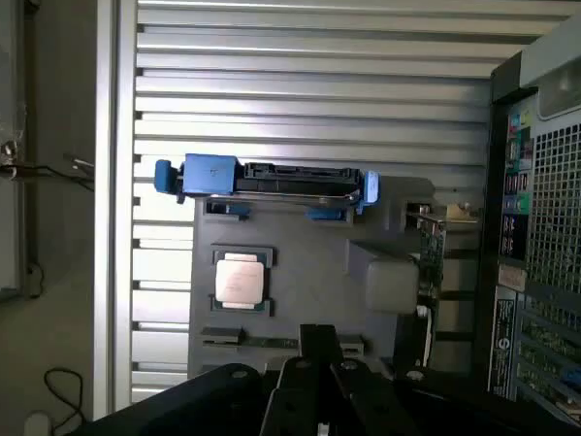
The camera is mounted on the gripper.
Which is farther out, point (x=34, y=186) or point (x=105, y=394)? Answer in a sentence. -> For point (x=34, y=186) versus point (x=105, y=394), the deeper object is point (x=34, y=186).
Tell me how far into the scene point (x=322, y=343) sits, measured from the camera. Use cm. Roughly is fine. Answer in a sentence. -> In this image, the depth of point (x=322, y=343) is roughly 13 centimetres.
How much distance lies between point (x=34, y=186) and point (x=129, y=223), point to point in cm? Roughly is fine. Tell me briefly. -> Straight-line distance, point (x=34, y=186) to point (x=129, y=223): 110 centimetres.
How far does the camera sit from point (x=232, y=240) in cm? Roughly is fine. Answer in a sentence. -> From the viewpoint of this photo, point (x=232, y=240) is 35 centimetres away.
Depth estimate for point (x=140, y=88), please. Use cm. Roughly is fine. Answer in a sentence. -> The image puts point (x=140, y=88) at a depth of 36 centimetres.
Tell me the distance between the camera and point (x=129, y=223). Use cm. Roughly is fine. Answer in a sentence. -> Point (x=129, y=223) is at a depth of 36 centimetres.
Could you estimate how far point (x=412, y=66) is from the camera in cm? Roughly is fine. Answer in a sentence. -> The distance from the camera to point (x=412, y=66) is 36 centimetres.
